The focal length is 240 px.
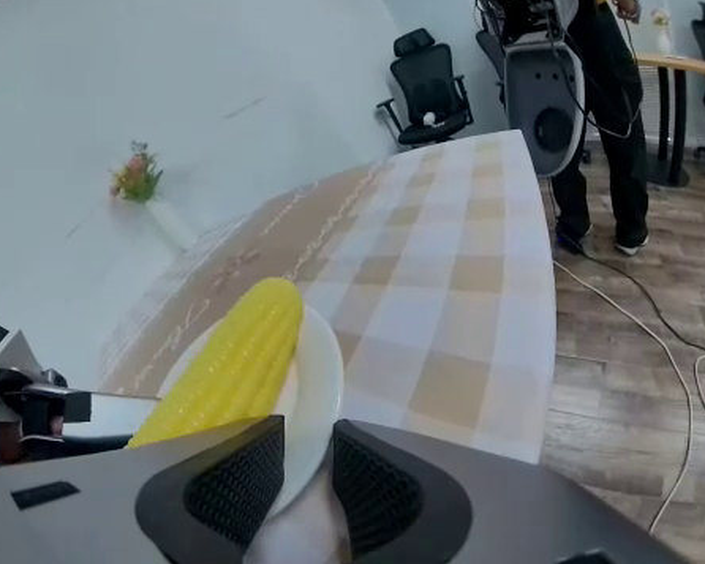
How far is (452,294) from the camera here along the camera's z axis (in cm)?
13.7

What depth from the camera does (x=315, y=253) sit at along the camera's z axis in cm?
24.3

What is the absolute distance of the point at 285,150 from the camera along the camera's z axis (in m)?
1.028

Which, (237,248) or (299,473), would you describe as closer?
(299,473)

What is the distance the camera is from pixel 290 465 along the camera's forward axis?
0.095m

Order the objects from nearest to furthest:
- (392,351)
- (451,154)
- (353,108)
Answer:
(392,351), (451,154), (353,108)

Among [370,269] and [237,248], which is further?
[237,248]

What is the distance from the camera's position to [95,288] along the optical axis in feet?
1.551

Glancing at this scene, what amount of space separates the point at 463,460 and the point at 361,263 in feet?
0.506

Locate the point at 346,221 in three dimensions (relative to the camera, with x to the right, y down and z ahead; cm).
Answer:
(-0.5, -6.7, 26.6)

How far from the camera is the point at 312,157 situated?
46.08 inches

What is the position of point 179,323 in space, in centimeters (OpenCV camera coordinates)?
(-24.6, 5.7, 28.4)

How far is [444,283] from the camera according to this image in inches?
5.75

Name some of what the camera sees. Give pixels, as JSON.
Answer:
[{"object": "corn", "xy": [226, 353]}]

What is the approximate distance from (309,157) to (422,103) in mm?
1284

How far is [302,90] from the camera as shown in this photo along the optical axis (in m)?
1.086

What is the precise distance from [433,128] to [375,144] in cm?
43.1

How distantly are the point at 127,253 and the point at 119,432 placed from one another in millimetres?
759
